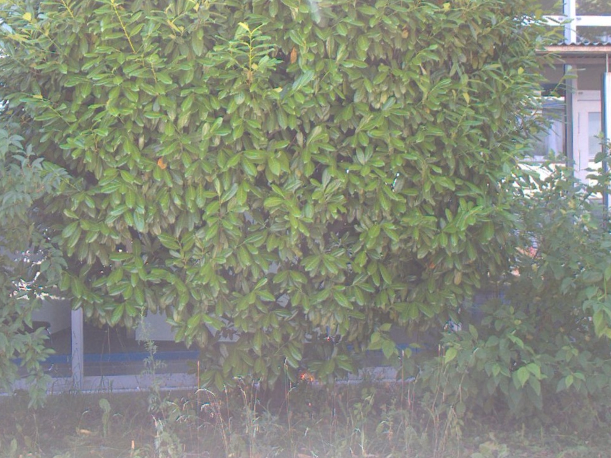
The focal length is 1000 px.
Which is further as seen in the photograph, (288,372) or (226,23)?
(288,372)

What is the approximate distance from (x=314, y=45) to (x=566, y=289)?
2222mm

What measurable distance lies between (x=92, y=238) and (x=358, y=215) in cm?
144

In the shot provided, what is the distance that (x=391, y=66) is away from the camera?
208 inches

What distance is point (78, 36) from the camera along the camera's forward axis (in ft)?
16.4

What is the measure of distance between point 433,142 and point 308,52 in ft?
2.79

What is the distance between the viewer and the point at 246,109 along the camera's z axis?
194 inches

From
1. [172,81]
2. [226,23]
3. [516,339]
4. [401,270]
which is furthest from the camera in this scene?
[516,339]

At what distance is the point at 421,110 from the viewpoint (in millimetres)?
5367

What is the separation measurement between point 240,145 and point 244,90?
322 mm

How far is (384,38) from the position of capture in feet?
16.9

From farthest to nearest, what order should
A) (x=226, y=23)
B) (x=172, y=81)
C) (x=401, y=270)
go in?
(x=401, y=270) > (x=226, y=23) > (x=172, y=81)

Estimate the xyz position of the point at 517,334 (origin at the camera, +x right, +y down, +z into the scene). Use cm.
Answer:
(122, 58, 598)

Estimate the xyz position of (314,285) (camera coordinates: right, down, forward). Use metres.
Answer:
(0.05, 0.29, 5.56)

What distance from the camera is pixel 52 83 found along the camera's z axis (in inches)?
219

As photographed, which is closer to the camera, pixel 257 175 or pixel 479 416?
pixel 257 175

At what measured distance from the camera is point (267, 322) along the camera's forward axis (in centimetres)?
549

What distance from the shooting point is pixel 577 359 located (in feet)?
18.9

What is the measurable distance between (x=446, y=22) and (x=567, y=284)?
150 cm

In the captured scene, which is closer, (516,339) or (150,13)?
(150,13)

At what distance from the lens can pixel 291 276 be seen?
5.43 metres

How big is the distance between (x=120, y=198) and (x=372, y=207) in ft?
4.42

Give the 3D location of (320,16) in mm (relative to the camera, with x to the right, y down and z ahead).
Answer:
(79, -1033, 5092)
